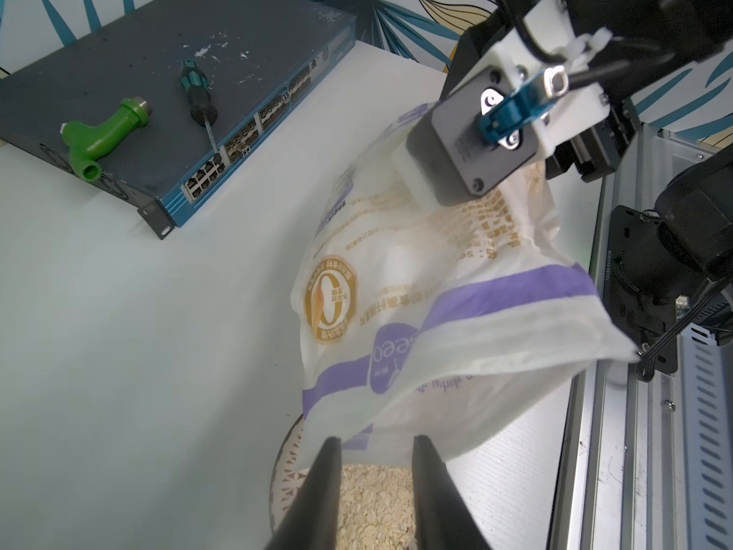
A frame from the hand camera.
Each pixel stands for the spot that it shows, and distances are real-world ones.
A straight line from pixel x=650, y=132 to pixel x=550, y=511 would be 559 mm long.
Checking pixel x=650, y=132 against pixel x=456, y=345, the farther from the camera turns out to be pixel x=650, y=132.
Pixel x=550, y=511 sits 245 mm from the camera.
A straight line from pixel x=500, y=62 to pixel x=289, y=48 would be 468 mm long.
Relative to the camera, pixel x=663, y=511 sits at a depth of 245 mm.
Relative to the camera, pixel x=76, y=332 is deeper than pixel x=500, y=62 by 195 mm.
Pixel x=289, y=48 has a depth from the camera of 462 mm.
